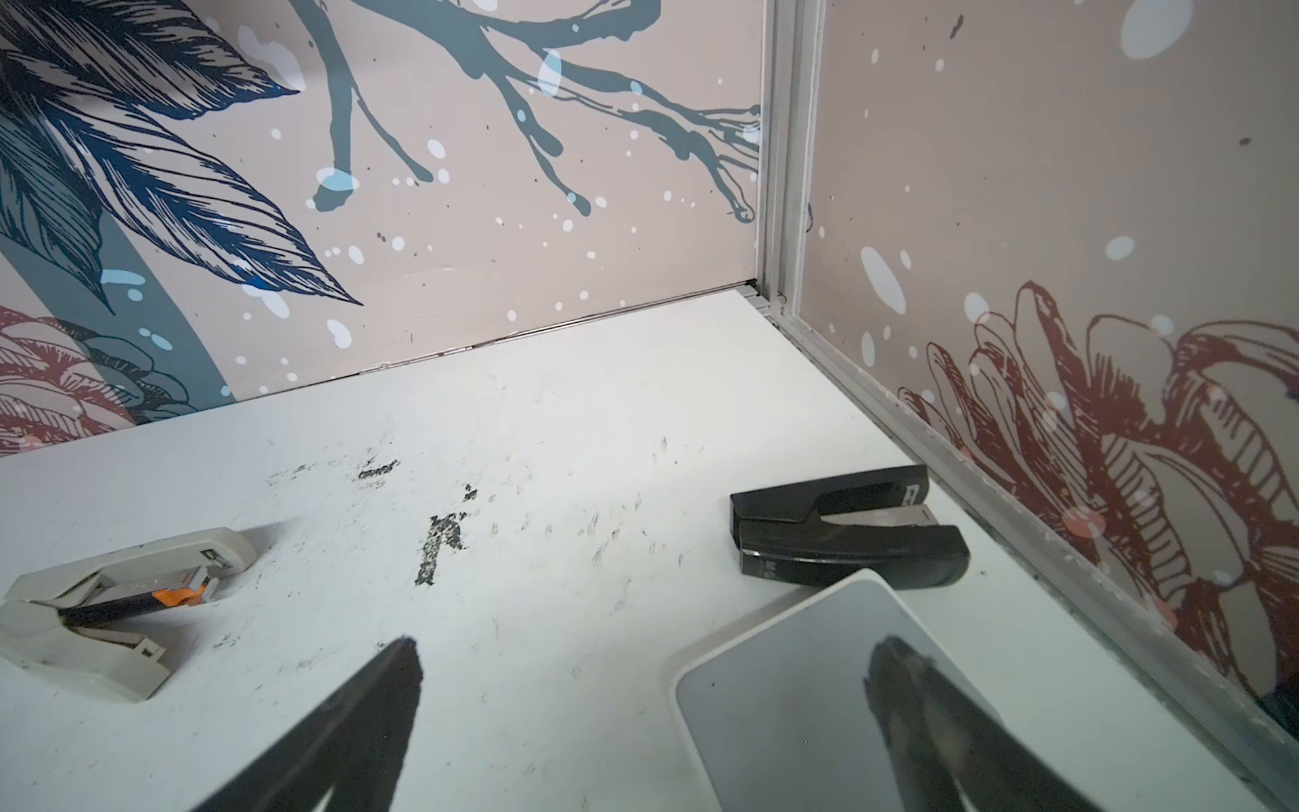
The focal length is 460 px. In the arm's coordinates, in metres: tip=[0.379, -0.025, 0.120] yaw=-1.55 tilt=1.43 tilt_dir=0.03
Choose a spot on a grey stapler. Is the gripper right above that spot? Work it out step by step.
Grey stapler: at (106, 605)
Spot straight below the gripper: below the picture
Offset right in the picture ≈ -0.282 m
Offset up in the picture ≈ 0.083 m
Picture right, in the arm's axes = (cos(yaw), sin(yaw)) = (cos(-1.55), sin(-1.55)) = (0.021, -1.000)
Picture up, in the arm's axes = (-sin(yaw), cos(yaw)) = (1.000, 0.021)
Move = offset right × picture right + offset up × picture up = -0.282 × (0.021, -1.000) + 0.083 × (1.000, 0.021) = (0.077, 0.284) m
Target = tip + move = (0.379, -0.025) + (0.077, 0.284) = (0.456, 0.259) m
Length of the move = √(0.077² + 0.284²) = 0.294 m
Lined up (within 0.02 m)? 0.294 ≥ 0.02, so no
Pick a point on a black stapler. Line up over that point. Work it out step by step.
Black stapler: at (843, 535)
Spot straight below the gripper: below the picture
Offset right in the picture ≈ 0.086 m
Offset up in the picture ≈ 0.093 m
Picture right, in the arm's axes = (cos(yaw), sin(yaw)) = (cos(-1.55), sin(-1.55)) = (0.021, -1.000)
Picture up, in the arm's axes = (-sin(yaw), cos(yaw)) = (1.000, 0.021)
Move = offset right × picture right + offset up × picture up = 0.086 × (0.021, -1.000) + 0.093 × (1.000, 0.021) = (0.095, -0.084) m
Target = tip + move = (0.379, -0.025) + (0.095, -0.084) = (0.474, -0.109) m
Length of the move = √(0.095² + (-0.084)²) = 0.127 m
Lined up to begin with (within 0.02 m)? 0.127 ≥ 0.02, so no
